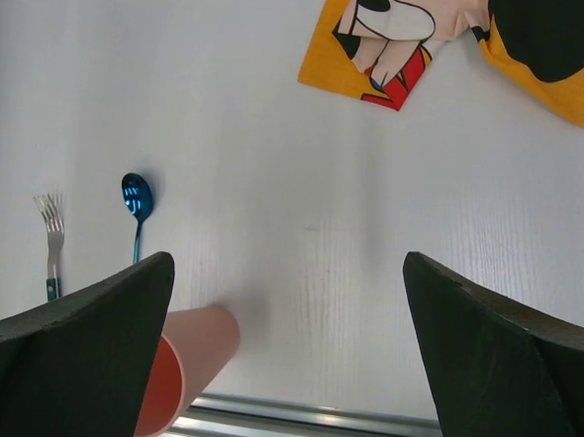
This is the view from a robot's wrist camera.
Operator: Would the claim 'the dark blue spoon at column 137, row 194 sits to the left of the fork at column 49, row 204 from the camera's view' be accurate?
a: yes b: no
Robot: b
Operator: If the dark blue spoon at column 137, row 194 and the fork at column 49, row 204 swapped places, on which side of the dark blue spoon at column 137, row 194 would the fork at column 49, row 204 then be in the image, right or left?
a: right b: left
Robot: a
Operator: Of the fork at column 49, row 204 and the cup at column 199, row 342, is the fork at column 49, row 204 the one that isn't nearer the camera?
a: no b: yes
Robot: b
